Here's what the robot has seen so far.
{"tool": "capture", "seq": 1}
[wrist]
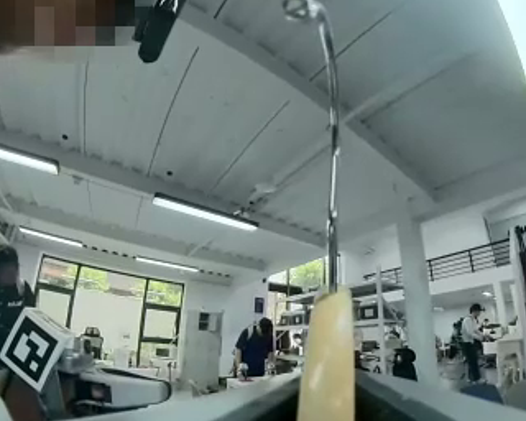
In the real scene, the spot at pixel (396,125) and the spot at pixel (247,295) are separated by five hundred fifty centimetres, point to point.
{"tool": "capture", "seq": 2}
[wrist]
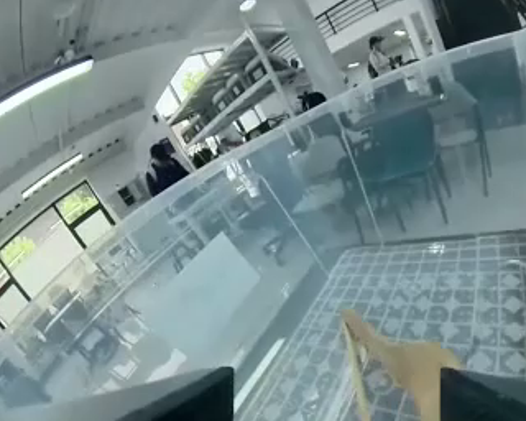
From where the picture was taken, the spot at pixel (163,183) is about three hundred sixteen centimetres away.
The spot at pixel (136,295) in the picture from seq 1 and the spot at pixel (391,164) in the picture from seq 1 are five hundred ninety-one centimetres apart.
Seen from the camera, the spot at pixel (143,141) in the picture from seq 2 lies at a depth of six hundred five centimetres.
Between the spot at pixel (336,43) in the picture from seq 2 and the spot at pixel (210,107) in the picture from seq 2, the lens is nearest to the spot at pixel (210,107) in the picture from seq 2.
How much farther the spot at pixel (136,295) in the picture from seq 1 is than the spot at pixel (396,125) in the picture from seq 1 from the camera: three hundred seventy-four centimetres.
